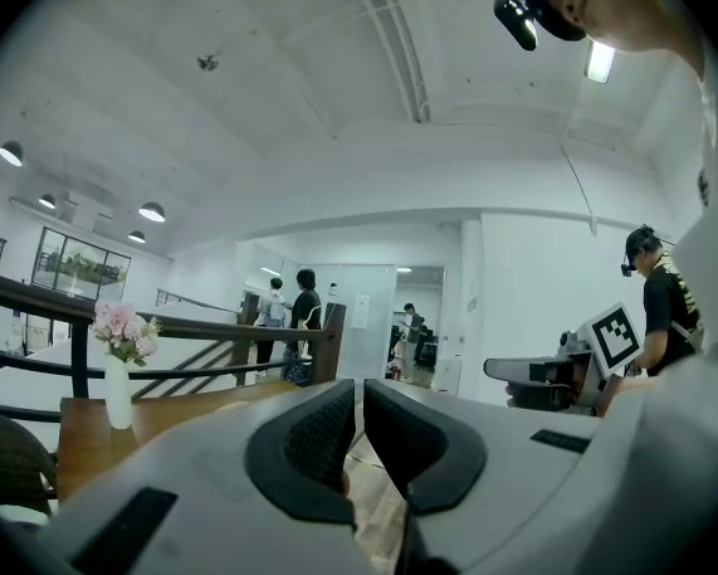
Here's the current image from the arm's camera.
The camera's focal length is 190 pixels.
Input: Camera-to-spot at pixel (328, 239) range (meters)? Round it. Leave out the unit.
Output: 4.2
Input: Camera-to-spot at pixel (306, 276) range (meters)? Round it. Leave out the unit.
Output: 2.1
Input: How much farther away does the spot at pixel (436, 242) sit than the spot at pixel (459, 361) (meters)? Round it. Leave out the unit.
Output: 1.3
Input: What distance is the spot at pixel (201, 173) from the camera at (meters)? Round it. Leave out the unit.
Output: 2.7
